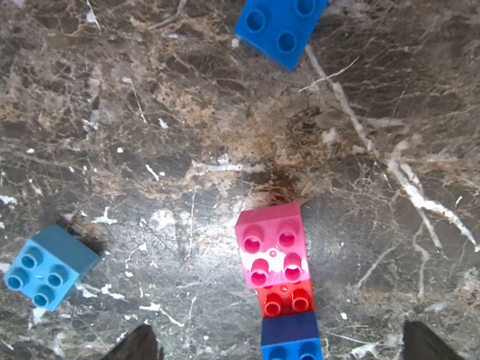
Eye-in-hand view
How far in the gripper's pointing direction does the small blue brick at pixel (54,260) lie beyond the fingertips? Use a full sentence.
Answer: The approach-axis offset between the TCP and the small blue brick at pixel (54,260) is 5.6 centimeters.
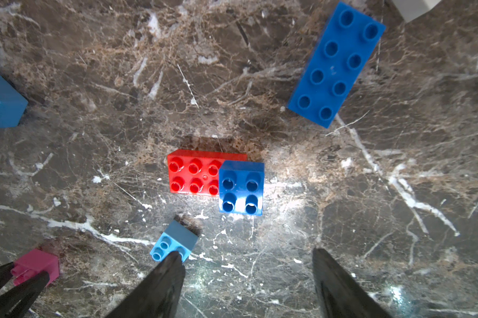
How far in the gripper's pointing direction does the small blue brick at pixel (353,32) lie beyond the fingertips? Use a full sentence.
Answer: The approach-axis offset between the TCP and the small blue brick at pixel (353,32) is 6.8 centimeters.
